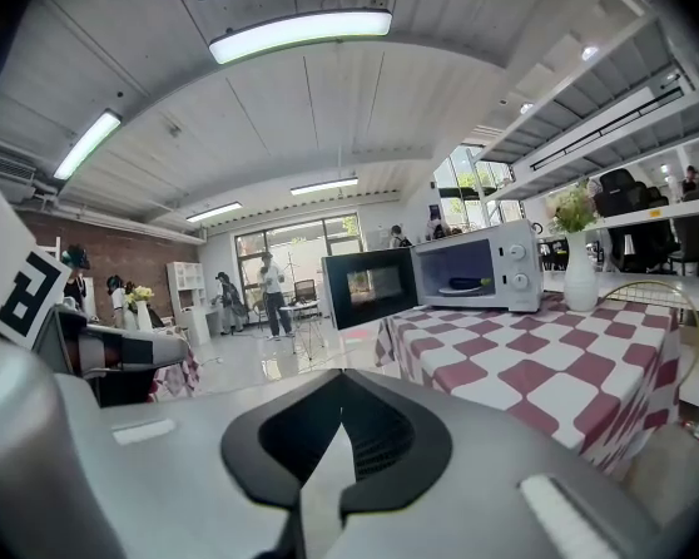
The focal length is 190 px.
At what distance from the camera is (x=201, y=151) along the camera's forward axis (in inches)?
72.10

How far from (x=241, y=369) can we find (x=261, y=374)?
398mm

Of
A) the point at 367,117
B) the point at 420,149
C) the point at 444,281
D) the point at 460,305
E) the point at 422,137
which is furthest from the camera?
the point at 420,149

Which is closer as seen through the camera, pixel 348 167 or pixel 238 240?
pixel 348 167

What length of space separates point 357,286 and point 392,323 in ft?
0.629

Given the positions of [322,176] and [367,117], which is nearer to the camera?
[367,117]

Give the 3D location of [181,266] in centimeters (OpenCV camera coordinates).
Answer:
(-385.6, -30.4, 346.2)

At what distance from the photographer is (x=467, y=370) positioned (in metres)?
0.266

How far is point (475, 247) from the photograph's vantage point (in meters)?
0.565

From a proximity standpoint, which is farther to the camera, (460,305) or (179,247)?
(179,247)

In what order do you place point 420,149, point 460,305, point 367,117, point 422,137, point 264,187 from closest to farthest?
point 460,305
point 367,117
point 422,137
point 420,149
point 264,187

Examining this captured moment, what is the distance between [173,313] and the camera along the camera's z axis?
3242mm

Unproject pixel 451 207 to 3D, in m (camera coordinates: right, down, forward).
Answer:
(2.629, -1.853, 4.367)

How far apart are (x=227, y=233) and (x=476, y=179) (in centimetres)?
497.4

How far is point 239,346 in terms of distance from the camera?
9.799 feet

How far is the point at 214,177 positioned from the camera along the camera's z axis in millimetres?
2477

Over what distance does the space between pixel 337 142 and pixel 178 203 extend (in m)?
3.072

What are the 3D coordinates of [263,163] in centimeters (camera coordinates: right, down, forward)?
(-134.3, -182.7, 254.6)

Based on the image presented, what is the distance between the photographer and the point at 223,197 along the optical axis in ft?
9.895

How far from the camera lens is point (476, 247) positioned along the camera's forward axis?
22.10 inches

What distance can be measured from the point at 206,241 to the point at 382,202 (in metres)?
4.486

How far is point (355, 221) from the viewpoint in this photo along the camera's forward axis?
4.352 m

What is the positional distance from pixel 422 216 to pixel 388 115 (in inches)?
111.58
